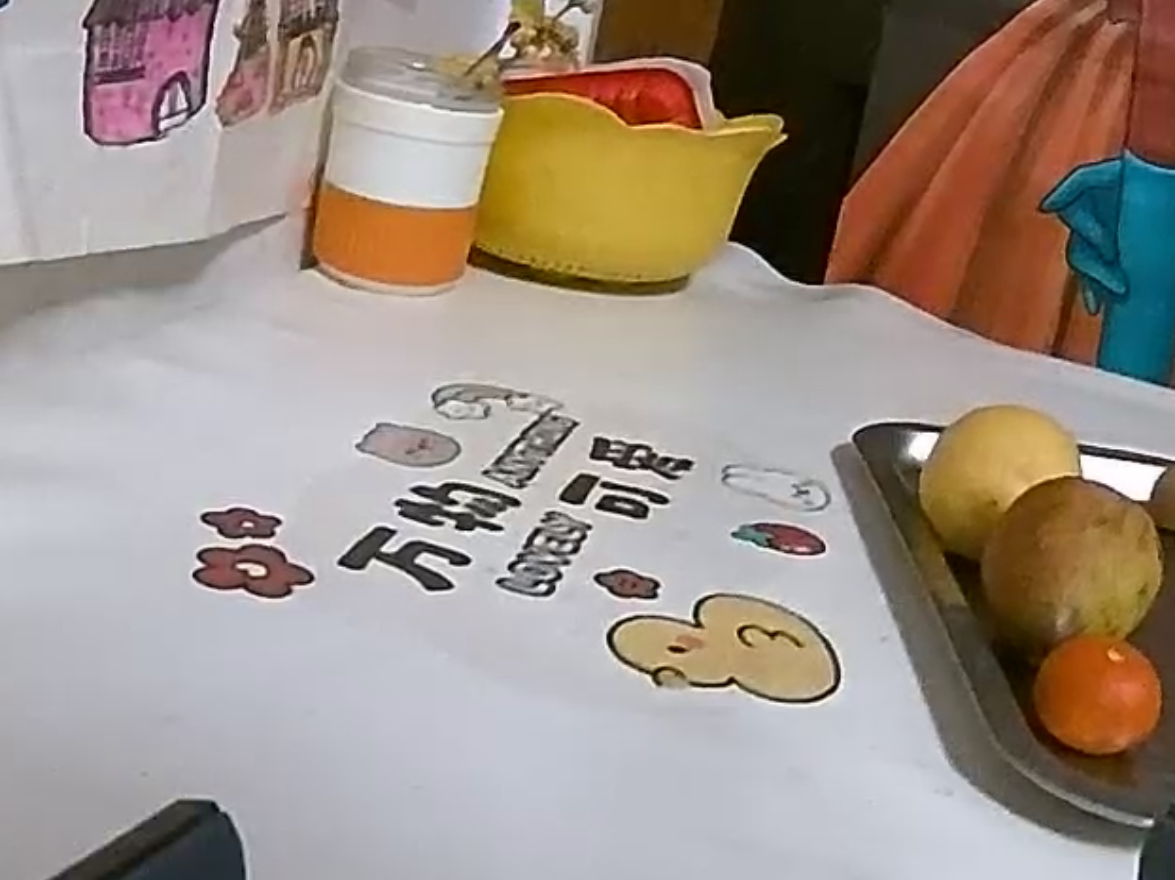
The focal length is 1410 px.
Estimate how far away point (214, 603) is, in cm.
32.1
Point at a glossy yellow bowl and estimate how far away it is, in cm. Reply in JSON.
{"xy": [624, 197], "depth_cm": 71.2}
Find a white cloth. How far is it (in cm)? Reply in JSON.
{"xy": [303, 735], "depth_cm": 27.9}
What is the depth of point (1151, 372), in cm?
113.0
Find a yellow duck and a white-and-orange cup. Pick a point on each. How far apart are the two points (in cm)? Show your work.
Yellow duck: at (728, 660), depth: about 36.0 cm
White-and-orange cup: at (397, 197), depth: about 63.9 cm
Offset in the image plane: about 23.1 cm
Depth offset = 63.9 - 36.0 = 27.9 cm
Total distance = sqrt(offset in the image plane^2 + depth offset^2) = sqrt(23.1^2 + 27.9^2) = 36.2 cm
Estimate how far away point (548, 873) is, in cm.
25.2
